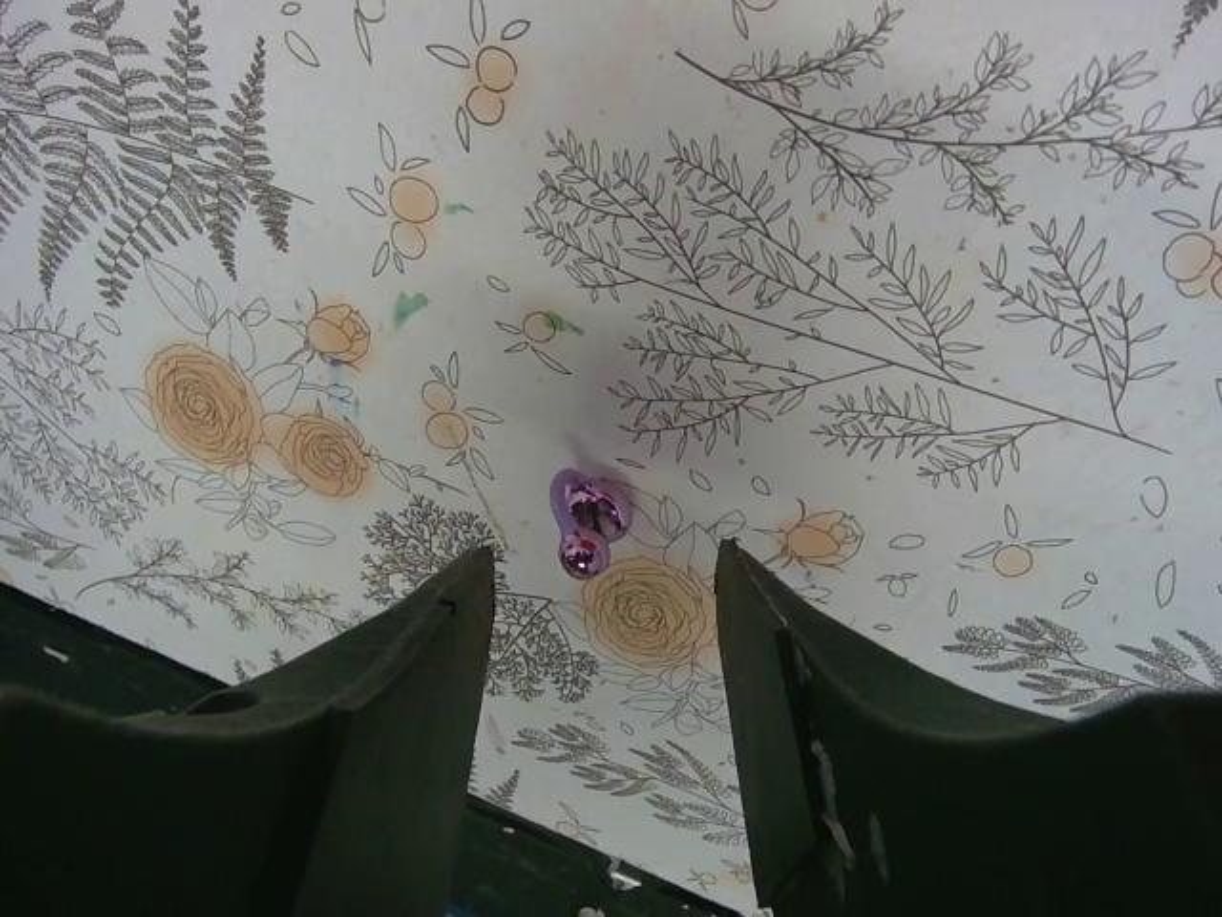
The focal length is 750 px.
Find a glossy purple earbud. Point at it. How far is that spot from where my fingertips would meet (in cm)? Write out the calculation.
Where the fingertips would meet: pixel (604, 563), depth ≈ 14.9 cm
Glossy purple earbud: pixel (592, 511), depth ≈ 19.7 cm
Ahead = object depth − fingertip depth = 19.7 − 14.9 = 4.8 cm
Right of the fingertips ≈ -0.4 cm
Down from the fingertips ≈ -0.8 cm
Straight-line distance = √(ahead² + right² + down²) = √(4.8² + (-0.4)² + (-0.8)²) = 4.9 cm
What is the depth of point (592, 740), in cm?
24.7
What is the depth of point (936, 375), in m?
0.171
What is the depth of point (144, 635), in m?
0.279
